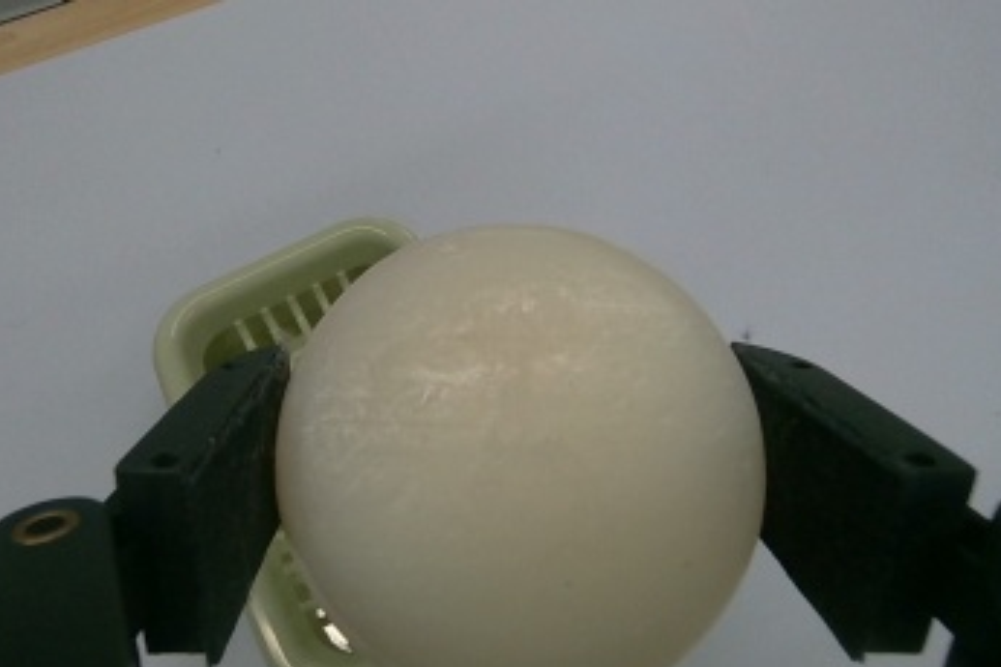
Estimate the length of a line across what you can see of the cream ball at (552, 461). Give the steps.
Physical size ≈ 6.1 cm
Opposite edges: (279, 461), (761, 461)
Size in pixels = 761 − 279 = 482 px
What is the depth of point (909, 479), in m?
0.064
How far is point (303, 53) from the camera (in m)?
0.277
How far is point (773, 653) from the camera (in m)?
0.167
